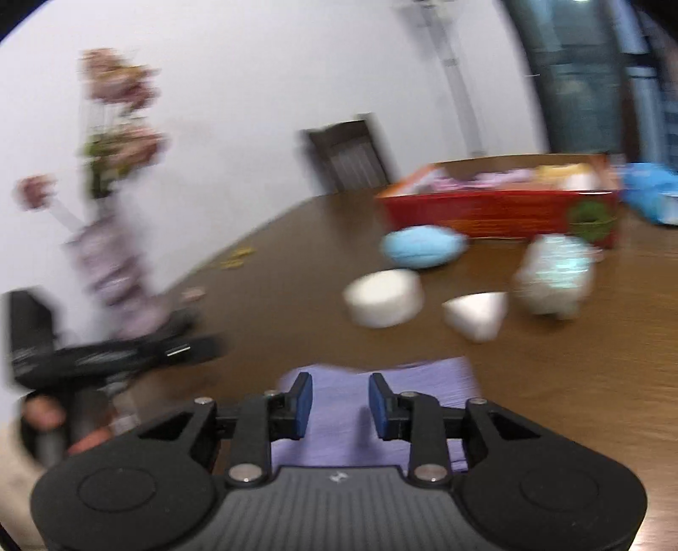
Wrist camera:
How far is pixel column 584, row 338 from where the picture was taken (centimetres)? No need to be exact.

19 centimeters

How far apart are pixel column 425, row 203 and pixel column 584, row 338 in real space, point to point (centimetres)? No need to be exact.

26 centimeters

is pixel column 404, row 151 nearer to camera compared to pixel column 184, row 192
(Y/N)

N

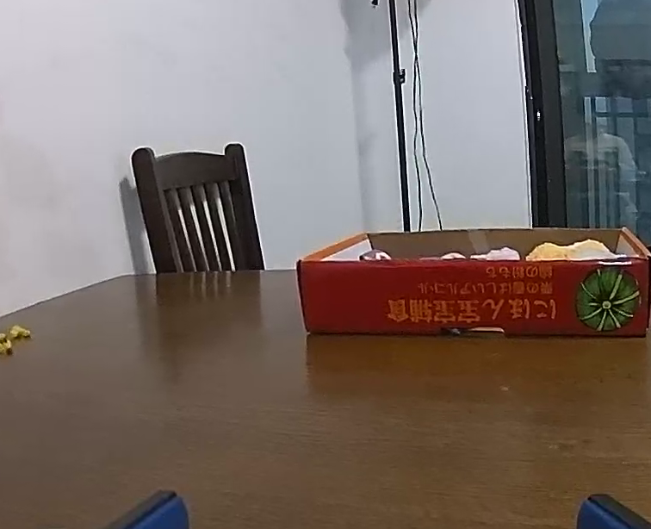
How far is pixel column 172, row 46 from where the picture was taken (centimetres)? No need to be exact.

133 centimeters

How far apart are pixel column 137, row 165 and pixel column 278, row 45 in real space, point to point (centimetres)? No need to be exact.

77 centimeters

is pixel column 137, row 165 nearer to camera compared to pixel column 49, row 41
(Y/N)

N

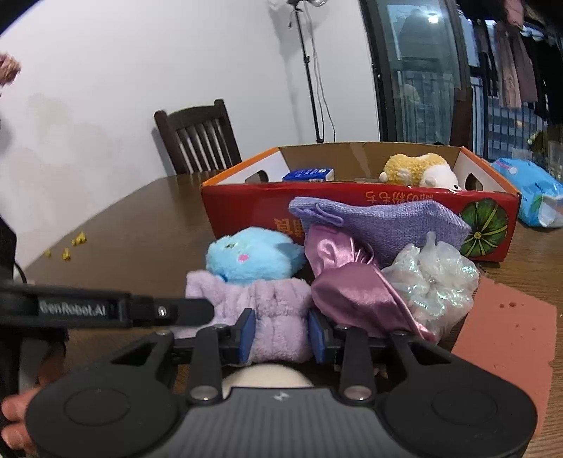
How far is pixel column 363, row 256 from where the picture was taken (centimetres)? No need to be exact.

17 centimeters

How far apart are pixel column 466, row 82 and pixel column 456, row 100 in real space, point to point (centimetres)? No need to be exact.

25 centimeters

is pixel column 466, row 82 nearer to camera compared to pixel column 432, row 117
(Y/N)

Y

